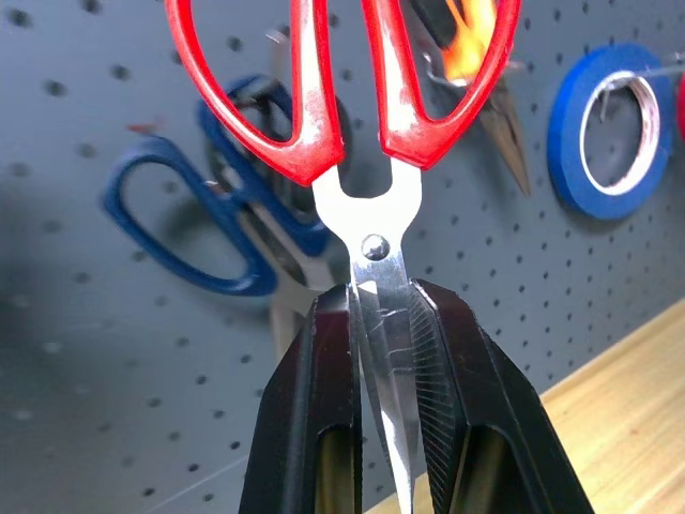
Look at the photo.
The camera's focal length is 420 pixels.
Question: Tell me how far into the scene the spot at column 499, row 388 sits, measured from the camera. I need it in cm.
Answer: 6.6 centimeters

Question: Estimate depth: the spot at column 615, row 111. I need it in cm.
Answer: 28.6 centimeters

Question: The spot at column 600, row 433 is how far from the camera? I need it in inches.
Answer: 11.5 inches

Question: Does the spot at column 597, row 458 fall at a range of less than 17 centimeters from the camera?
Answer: no

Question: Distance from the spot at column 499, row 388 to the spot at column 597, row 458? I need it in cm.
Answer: 28.2 centimeters

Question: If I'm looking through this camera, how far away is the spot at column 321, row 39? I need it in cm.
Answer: 9.3 centimeters

